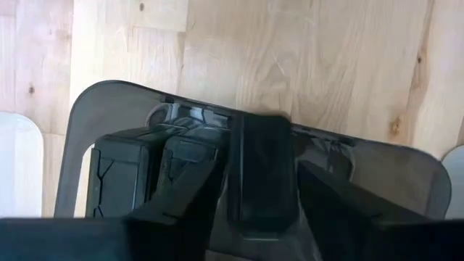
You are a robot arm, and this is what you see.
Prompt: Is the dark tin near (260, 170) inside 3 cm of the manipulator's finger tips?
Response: yep

